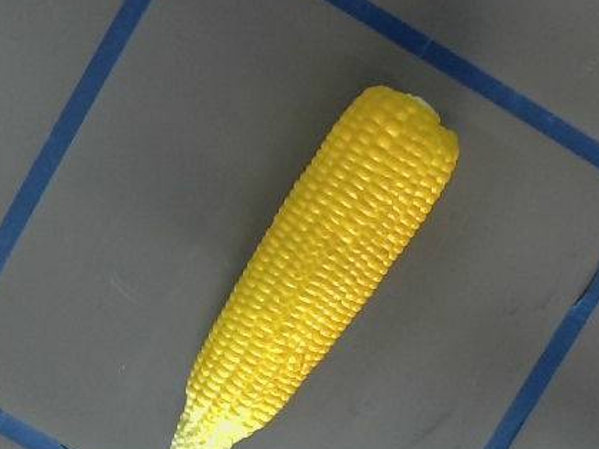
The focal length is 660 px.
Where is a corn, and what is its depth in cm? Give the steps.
Pixel: (366, 192)
Endpoints: (253, 256), (349, 320)
Size in pixels = √((349 − 253)² + (320 − 256)²) = 115 px
True size ≈ 4.6 cm
Distance = focal length × true size ÷ size in pixels = 660 × 4.6 ÷ 115 = 26.4 cm
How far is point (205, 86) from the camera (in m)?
0.288
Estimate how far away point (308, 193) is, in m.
0.256
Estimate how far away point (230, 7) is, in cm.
28.6
